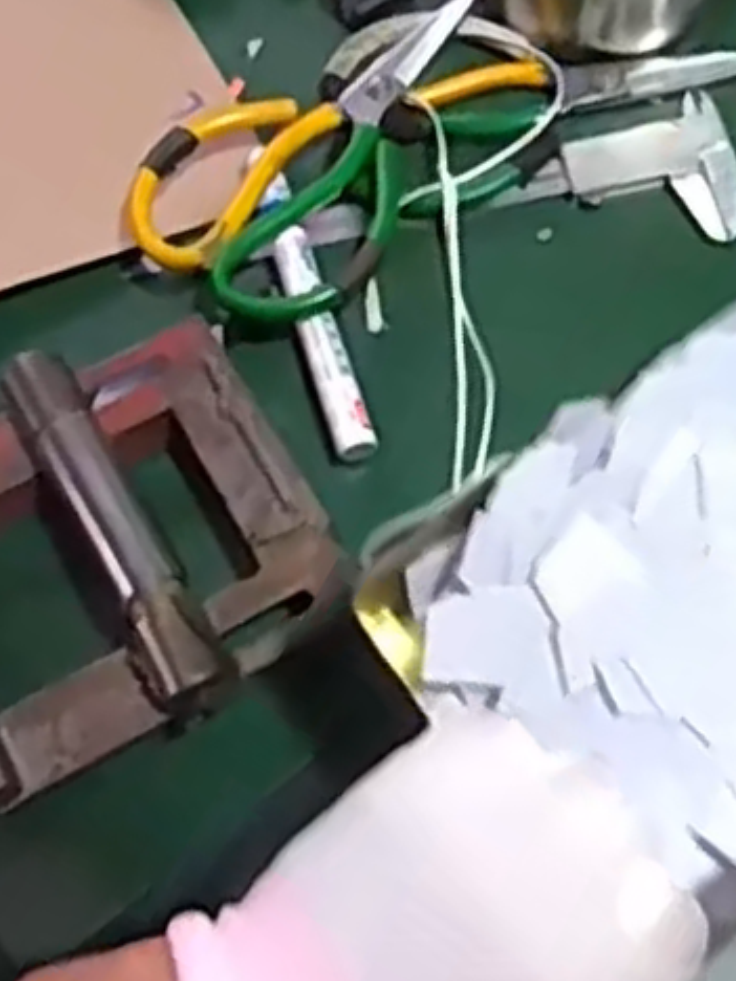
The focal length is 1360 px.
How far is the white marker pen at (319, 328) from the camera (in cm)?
52.7
